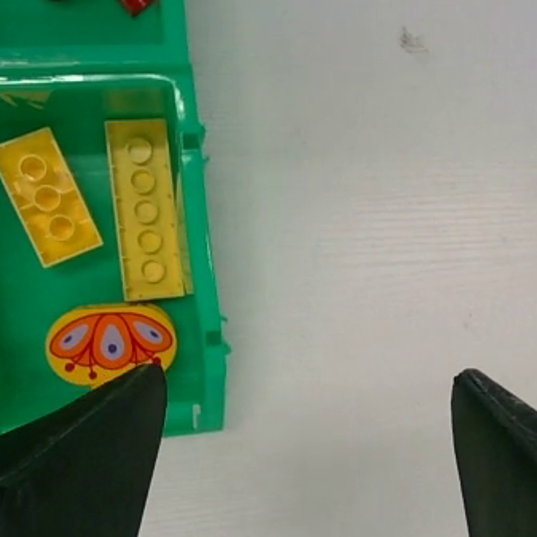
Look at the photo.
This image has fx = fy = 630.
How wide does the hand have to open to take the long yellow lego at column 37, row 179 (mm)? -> 31 millimeters
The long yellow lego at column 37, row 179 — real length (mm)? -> 63 millimeters
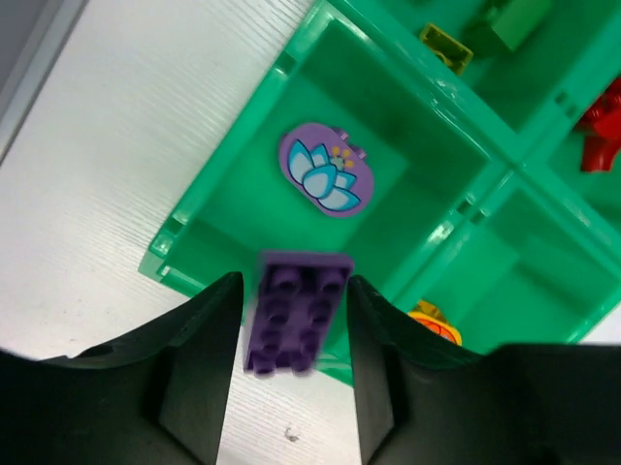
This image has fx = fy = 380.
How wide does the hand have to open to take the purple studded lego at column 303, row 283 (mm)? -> 28 millimeters
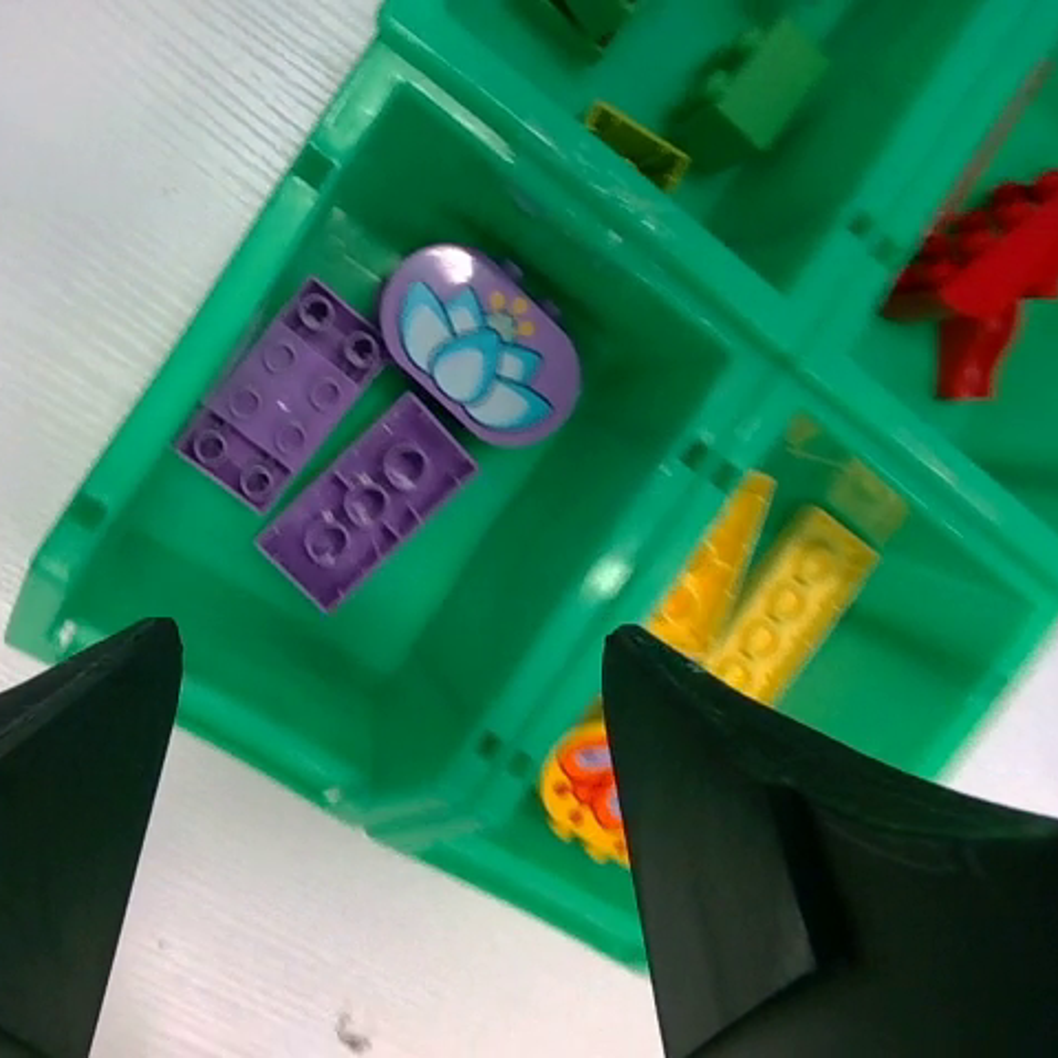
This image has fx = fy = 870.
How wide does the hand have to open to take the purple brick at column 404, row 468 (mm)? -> 30 millimeters
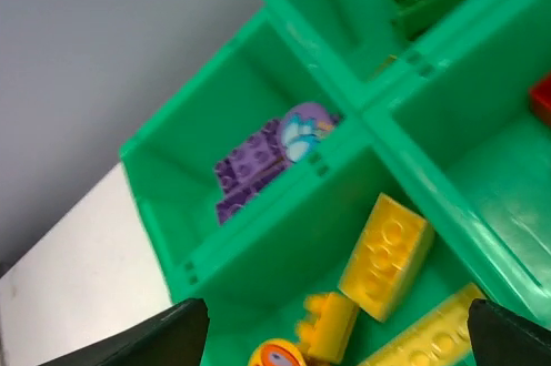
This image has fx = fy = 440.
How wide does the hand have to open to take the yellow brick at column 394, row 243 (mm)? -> 36 millimeters
